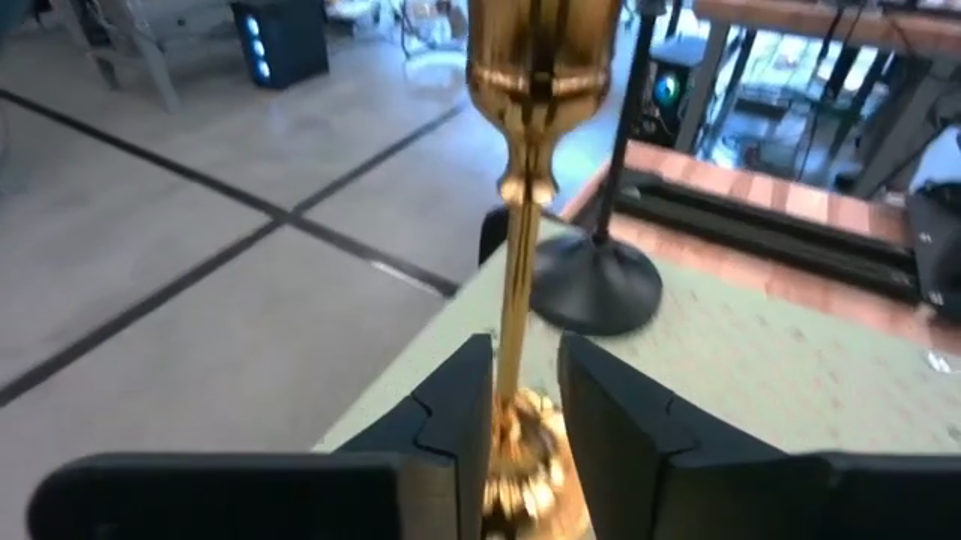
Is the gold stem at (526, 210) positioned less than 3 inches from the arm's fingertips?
Yes
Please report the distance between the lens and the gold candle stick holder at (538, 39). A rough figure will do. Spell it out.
Three inches
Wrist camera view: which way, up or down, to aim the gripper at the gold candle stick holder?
Up
